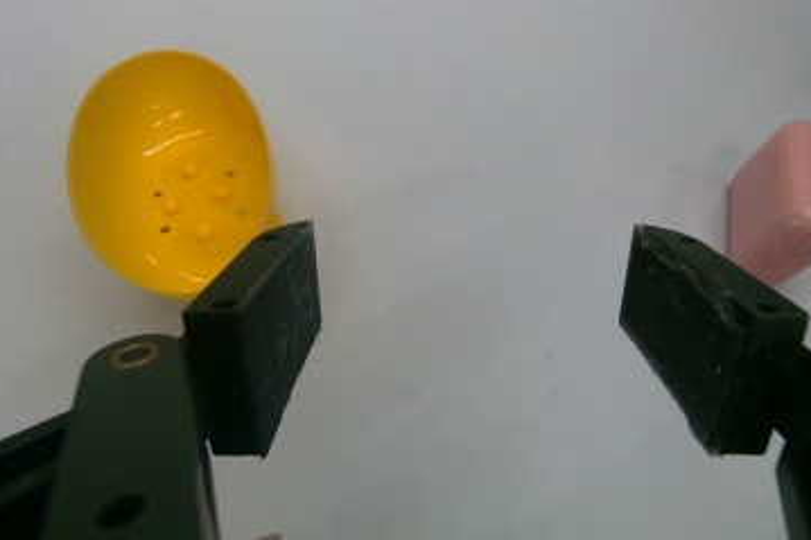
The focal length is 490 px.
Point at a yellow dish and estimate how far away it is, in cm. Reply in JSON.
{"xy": [170, 152], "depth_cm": 22.3}
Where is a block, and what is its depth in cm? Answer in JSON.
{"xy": [791, 213], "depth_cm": 22.4}
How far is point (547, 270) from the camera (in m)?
0.250
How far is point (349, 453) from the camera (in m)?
0.194
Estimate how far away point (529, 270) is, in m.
0.249
